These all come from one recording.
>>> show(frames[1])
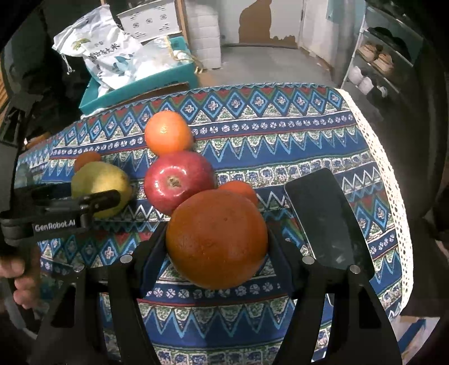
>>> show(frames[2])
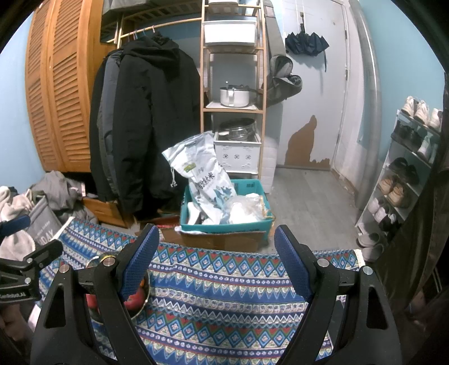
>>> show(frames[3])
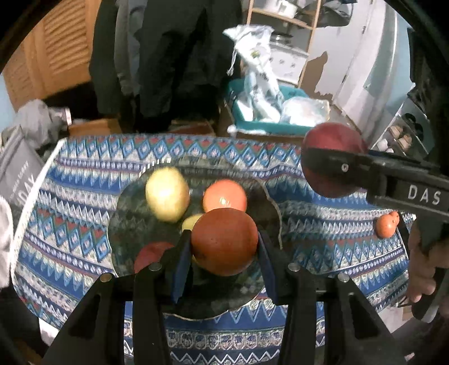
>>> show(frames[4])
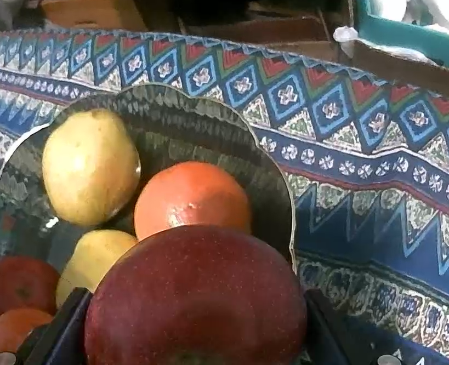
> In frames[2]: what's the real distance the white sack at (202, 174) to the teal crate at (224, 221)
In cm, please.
20.5 cm
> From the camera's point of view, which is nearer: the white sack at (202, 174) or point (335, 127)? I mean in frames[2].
the white sack at (202, 174)
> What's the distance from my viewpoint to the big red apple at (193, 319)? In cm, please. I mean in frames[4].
8.0 cm
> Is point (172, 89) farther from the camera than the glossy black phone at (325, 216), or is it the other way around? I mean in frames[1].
point (172, 89)
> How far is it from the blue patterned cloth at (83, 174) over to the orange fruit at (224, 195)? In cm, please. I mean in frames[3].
30.2 cm
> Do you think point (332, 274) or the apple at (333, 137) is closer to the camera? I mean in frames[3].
the apple at (333, 137)
